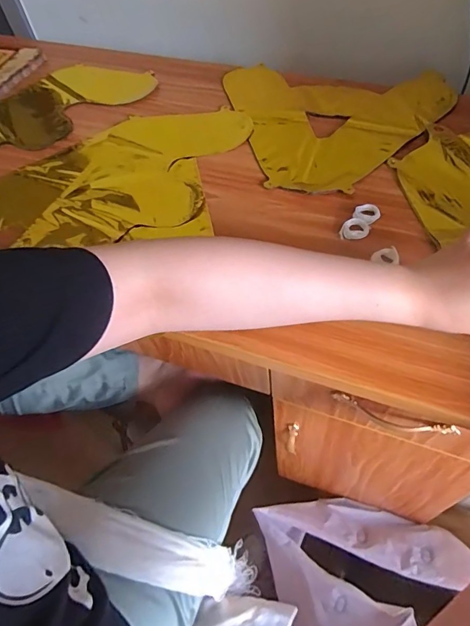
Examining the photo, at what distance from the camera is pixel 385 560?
0.769 meters

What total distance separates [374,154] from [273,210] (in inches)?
6.97

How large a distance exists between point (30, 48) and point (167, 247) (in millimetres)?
790

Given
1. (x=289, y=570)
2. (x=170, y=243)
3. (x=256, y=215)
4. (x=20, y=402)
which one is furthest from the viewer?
(x=289, y=570)

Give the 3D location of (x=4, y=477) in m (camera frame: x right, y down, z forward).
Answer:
(-0.167, 0.115, 0.350)

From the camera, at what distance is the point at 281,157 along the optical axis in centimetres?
57.3

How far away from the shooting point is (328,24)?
29.96 inches

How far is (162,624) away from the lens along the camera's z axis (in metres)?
0.512

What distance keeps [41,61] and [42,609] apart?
913mm

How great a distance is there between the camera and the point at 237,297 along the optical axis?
1.196 feet

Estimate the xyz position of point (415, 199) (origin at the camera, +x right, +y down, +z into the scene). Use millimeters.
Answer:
(234, -149, 500)

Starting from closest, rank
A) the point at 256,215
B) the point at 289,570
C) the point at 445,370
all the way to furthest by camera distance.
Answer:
1. the point at 445,370
2. the point at 256,215
3. the point at 289,570

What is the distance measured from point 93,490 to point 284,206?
1.437 feet

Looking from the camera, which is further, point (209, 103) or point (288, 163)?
point (209, 103)

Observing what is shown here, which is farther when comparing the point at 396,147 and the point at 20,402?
the point at 20,402

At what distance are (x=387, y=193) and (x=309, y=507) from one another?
631 mm

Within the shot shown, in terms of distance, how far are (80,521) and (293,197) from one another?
46.3 centimetres

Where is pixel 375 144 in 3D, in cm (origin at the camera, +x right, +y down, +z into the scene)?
(21.0, -25.2, 56.7)

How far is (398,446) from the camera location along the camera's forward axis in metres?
0.566

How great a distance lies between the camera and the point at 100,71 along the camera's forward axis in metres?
0.777

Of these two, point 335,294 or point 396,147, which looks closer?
point 335,294

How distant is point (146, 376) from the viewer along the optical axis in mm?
702

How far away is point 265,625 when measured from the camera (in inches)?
22.79
